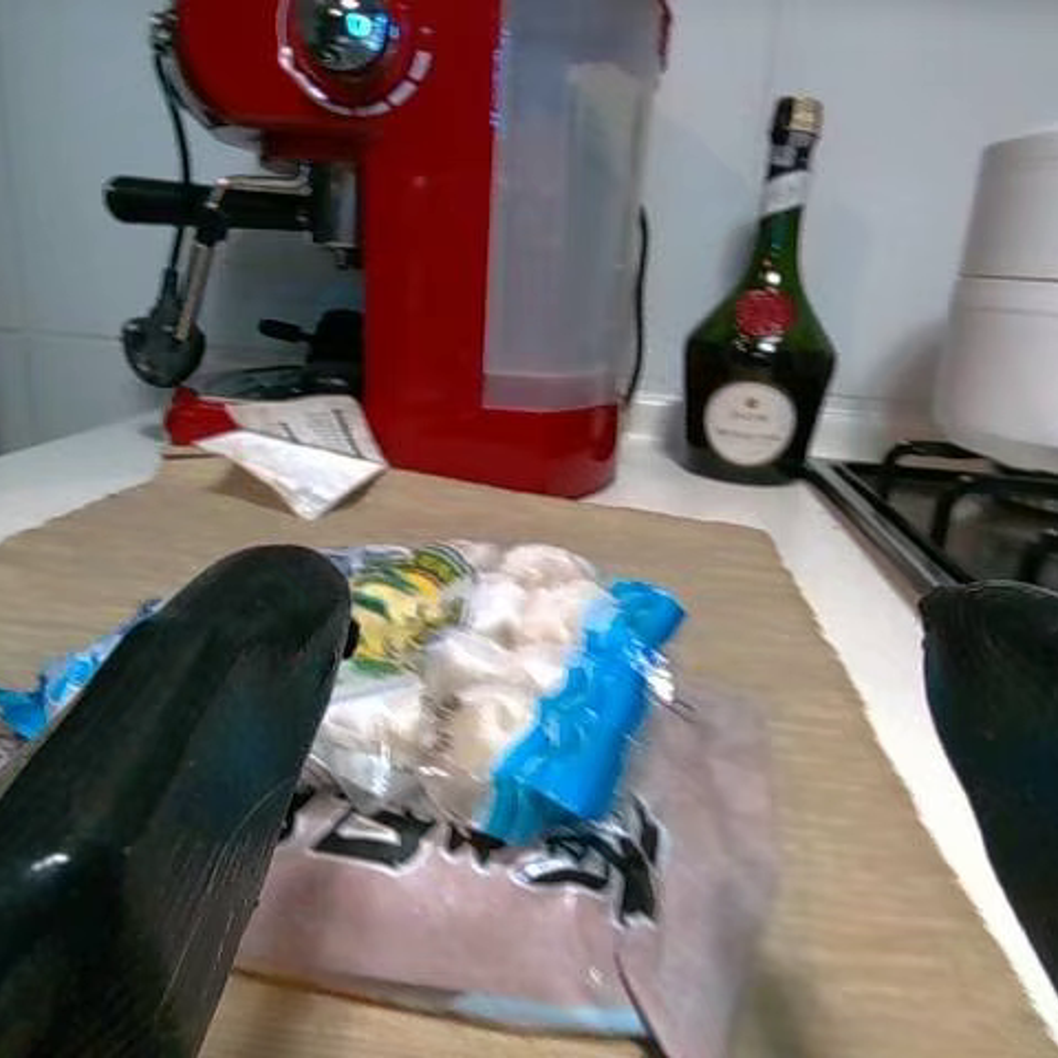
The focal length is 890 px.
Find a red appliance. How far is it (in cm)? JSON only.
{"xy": [455, 144], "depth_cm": 42.6}
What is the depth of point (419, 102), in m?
0.422
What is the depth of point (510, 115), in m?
0.422
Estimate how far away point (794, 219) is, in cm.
54.9
